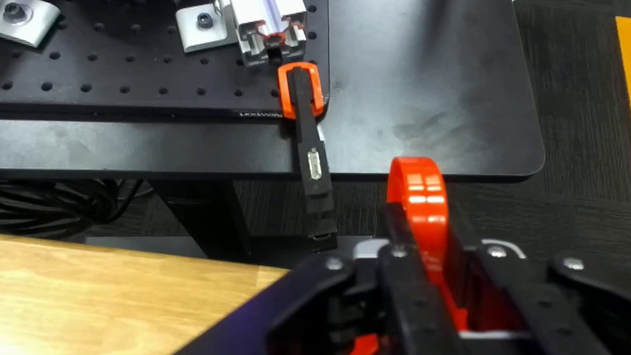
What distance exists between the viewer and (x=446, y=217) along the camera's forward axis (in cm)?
15.1

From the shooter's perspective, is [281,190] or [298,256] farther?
[281,190]

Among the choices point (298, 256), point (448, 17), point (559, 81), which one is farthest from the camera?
point (559, 81)

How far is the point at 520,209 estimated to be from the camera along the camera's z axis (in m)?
1.035

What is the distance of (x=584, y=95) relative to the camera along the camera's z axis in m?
1.157

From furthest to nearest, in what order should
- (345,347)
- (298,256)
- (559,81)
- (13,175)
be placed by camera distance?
1. (559,81)
2. (298,256)
3. (13,175)
4. (345,347)

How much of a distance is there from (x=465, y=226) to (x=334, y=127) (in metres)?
0.188

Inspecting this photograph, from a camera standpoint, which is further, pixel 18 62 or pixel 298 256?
pixel 298 256

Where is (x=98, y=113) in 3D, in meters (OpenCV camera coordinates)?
(-0.147, -0.044, 0.317)

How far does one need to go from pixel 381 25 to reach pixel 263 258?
2.100 feet

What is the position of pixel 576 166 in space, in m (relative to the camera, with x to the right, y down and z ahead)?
(0.639, -0.027, 1.080)

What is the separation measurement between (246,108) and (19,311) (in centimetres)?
18.0

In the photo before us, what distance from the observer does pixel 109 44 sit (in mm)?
326

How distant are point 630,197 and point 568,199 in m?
0.158

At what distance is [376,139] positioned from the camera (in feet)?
1.050

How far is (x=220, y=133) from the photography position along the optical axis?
31.8cm

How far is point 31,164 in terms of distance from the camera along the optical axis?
303 millimetres

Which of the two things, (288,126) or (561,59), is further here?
(561,59)

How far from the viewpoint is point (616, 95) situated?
1161mm

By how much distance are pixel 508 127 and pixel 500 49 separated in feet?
0.228

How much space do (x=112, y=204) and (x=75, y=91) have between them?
0.147 m

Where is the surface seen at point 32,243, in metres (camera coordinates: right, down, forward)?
(-0.173, 0.041, 0.289)

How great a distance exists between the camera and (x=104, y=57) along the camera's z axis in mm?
322
